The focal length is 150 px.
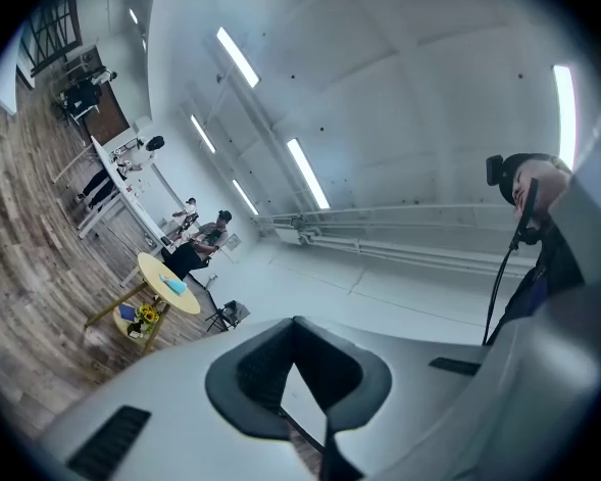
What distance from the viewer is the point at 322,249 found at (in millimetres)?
5218

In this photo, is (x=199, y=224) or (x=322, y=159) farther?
(x=199, y=224)

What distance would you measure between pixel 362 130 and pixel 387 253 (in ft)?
8.915

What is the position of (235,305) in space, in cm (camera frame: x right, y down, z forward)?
(-167.8, 169.2, 361.3)

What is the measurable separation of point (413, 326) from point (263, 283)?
4.582 meters

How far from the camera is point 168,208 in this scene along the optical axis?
5141 millimetres

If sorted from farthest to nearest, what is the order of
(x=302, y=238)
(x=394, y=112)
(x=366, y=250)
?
(x=302, y=238) > (x=366, y=250) > (x=394, y=112)

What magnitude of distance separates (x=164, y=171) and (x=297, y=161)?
6.063 metres

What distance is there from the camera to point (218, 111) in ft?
13.949

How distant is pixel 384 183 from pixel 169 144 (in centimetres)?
826.8

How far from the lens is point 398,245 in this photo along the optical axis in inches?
111.92

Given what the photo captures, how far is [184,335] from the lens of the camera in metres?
2.209

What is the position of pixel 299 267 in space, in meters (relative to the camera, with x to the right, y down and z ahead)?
(-0.033, 0.895, 5.111)

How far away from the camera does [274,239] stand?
7.604 meters

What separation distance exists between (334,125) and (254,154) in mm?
3126

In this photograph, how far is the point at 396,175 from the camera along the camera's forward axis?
3023 millimetres

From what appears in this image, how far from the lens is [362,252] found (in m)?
3.544

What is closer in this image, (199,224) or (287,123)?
(287,123)

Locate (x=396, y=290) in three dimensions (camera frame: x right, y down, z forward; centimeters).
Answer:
(207.5, 108.7, 294.2)

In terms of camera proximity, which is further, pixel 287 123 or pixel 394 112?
pixel 287 123

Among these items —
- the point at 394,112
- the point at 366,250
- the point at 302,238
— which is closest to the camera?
the point at 394,112

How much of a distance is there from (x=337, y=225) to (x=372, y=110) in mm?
3086

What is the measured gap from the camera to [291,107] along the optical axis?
3164 millimetres
